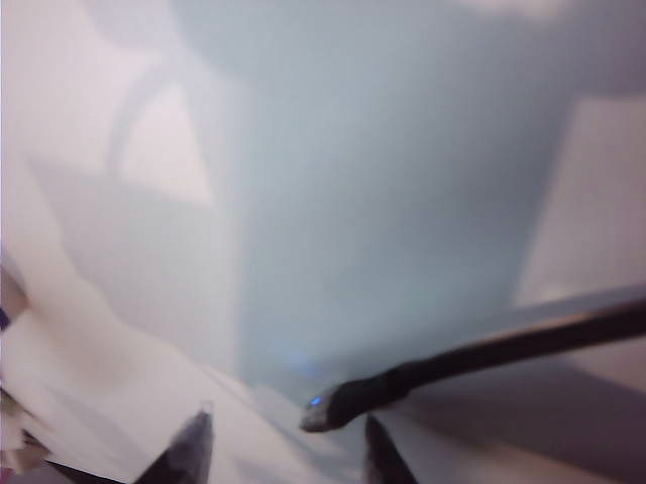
**State whether the charger plug located at (337, 402) appears left or right of the gripper. Answer in a sentence.**
The lateral correction needed for the charger plug located at (337, 402) is to the right.

**how far do the fingers have to go forward to get to the charger plug located at (337, 402)
(Unit: inches) Answer in a sentence.**
Counting only the direction the gripper points, the charger plug located at (337, 402) is ahead of the jaw tips by 0.3 in.

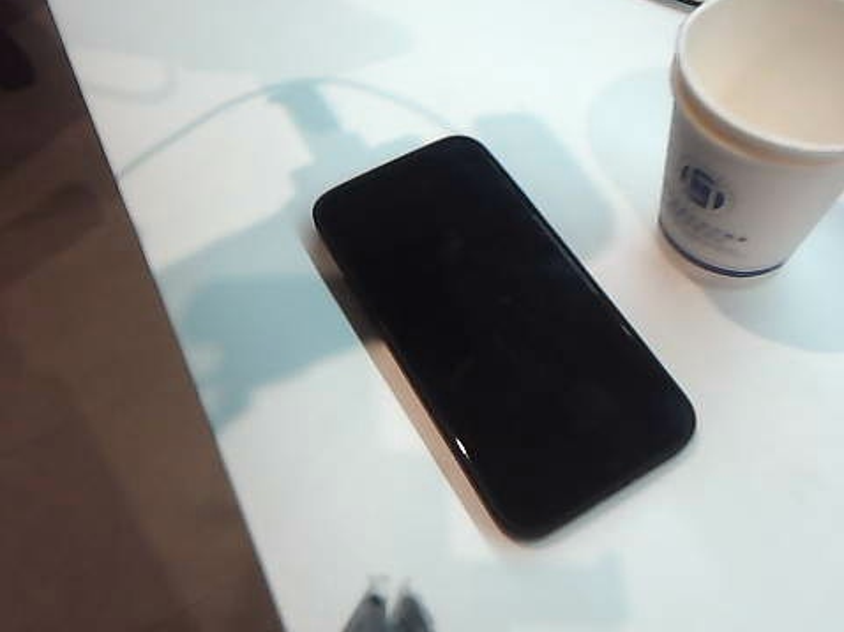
**State whether the phone located at (500, 329) appears left or right of the gripper. Answer in a sentence.**
The lateral correction needed for the phone located at (500, 329) is to the right.

**how far do the fingers have to go forward to get to the phone located at (500, 329)
(Unit: inches) Answer in a sentence.**
Counting only the direction the gripper points, the phone located at (500, 329) is ahead of the jaw tips by 7.4 in.

